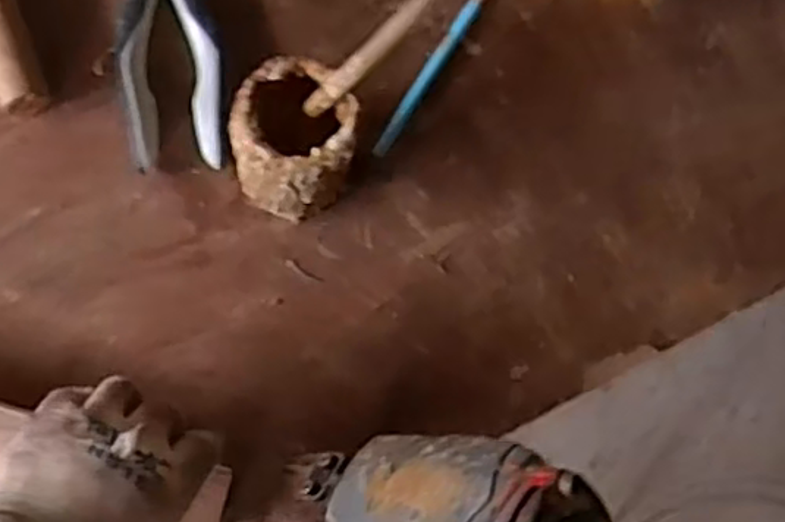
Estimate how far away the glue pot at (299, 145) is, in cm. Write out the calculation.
Edge pixels: (291, 55), (291, 223)
Actual span ≈ 9.7 cm
Span in the image = 223 - 55 = 168 px
Focal length ≈ 900 px
Depth = focal length * actual span / span in the image = 900 * 9.7 / 168 = 52.0 cm
